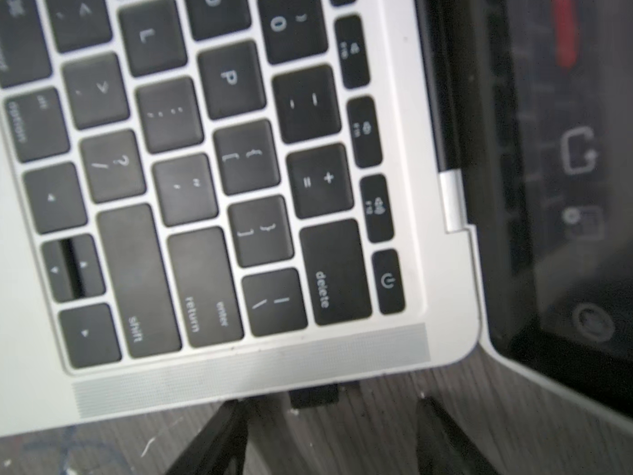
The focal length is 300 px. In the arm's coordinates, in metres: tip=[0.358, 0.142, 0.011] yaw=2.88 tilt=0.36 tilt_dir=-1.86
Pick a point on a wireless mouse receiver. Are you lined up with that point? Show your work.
Wireless mouse receiver: pixel (314, 395)
Spot straight below the gripper: (337, 411)
Offset right in the image ≈ -0.007 m
Offset up in the image ≈ 0.007 m
Image right, in the arm's axes = (cos(yaw), sin(yaw)) = (cos(2.88), sin(2.88)) = (-0.966, 0.259)
Image up, in the arm's axes = (-sin(yaw), cos(yaw)) = (-0.259, -0.966)
Move = offset right × image right + offset up × image up = -0.007 × (-0.966, 0.259) + 0.007 × (-0.259, -0.966) = (0.005, -0.009) m
New position = tip + move = (0.358, 0.142) + (0.005, -0.009) = (0.363, 0.133) m
Length of the move = √(0.005² + (-0.009)²) = 0.010 m
Lined up (within 0.02 m)? 0.010 < 0.02, so yes
